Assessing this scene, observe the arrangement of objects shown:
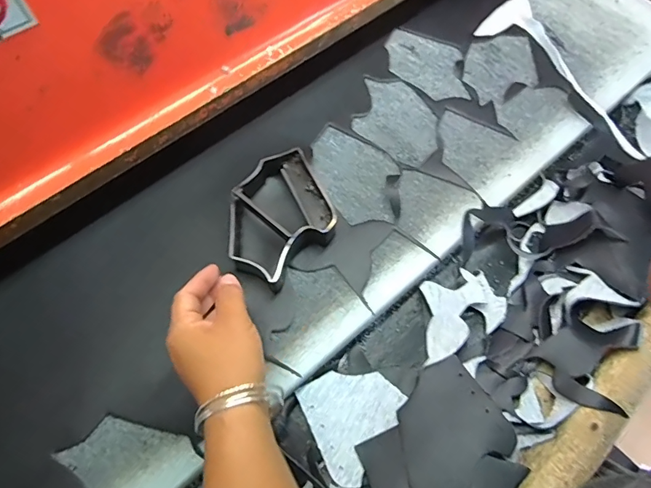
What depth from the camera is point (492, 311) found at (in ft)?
1.520

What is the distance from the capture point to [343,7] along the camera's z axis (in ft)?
1.780

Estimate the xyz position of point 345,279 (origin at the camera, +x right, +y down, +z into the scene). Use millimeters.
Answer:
(21, 37, 454)

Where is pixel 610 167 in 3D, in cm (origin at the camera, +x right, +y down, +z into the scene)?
(36.3, -9.7, 55.5)

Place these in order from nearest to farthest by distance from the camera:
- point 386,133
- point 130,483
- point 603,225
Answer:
point 130,483 → point 603,225 → point 386,133

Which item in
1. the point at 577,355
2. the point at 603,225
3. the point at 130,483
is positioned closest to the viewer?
the point at 130,483

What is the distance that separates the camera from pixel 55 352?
0.412 m

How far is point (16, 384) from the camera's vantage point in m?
0.400

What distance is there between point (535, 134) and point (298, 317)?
0.374 meters

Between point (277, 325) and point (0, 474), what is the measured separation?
25.7 cm

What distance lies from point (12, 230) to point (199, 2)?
0.268 meters

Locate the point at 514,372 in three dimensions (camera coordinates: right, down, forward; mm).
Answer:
(183, 124, 419)

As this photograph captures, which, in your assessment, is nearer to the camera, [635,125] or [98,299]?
[98,299]

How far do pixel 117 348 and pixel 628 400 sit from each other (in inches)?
18.43

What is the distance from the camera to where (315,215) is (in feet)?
1.524

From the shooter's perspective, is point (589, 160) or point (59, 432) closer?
point (59, 432)

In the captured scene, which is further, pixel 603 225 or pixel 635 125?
pixel 635 125

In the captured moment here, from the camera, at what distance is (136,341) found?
16.82 inches

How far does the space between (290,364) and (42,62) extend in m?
0.320

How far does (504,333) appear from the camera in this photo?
0.452 m

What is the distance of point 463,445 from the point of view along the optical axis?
0.383 m

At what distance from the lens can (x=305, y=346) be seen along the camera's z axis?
0.421m

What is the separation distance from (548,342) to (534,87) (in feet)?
1.134
